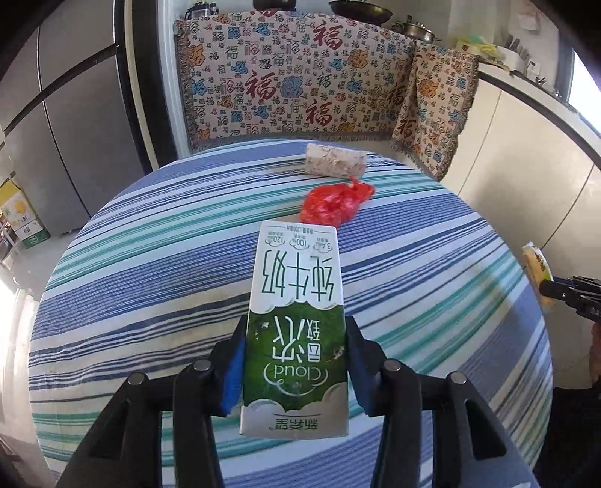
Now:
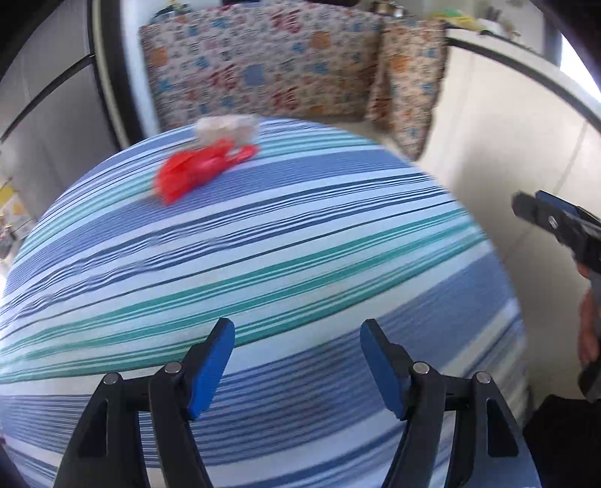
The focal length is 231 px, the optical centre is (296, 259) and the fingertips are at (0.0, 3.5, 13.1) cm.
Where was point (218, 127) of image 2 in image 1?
[333, 159]
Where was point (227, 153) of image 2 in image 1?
[357, 193]
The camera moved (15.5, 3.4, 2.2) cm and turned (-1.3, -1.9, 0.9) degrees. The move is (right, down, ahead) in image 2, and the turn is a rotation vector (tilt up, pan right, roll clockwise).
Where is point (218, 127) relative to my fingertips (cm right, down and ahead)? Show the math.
Match in image 1: (333, 159)
Lens distortion: too large to triangulate
Depth: about 24.3 cm
Right of the camera: about -9.7 cm
Down from the camera: about -16.6 cm
Offset = (right, down, depth) - fingertips = (-9.7, -16.6, 24.3) - (0.0, 3.5, 13.1) = (-9.7, -20.1, 11.2) cm
Between the fingers? no
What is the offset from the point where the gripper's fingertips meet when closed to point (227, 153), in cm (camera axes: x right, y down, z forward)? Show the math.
Match in image 1: (357, 193)
Lens distortion: too large to triangulate
Depth: about 22.9 cm
Right of the camera: about -7.7 cm
Down from the camera: about -11.8 cm
Offset = (right, down, depth) - fingertips = (-7.7, -11.8, 22.9) - (0.0, 3.5, 13.1) = (-7.7, -15.3, 9.8) cm
Between the fingers? no
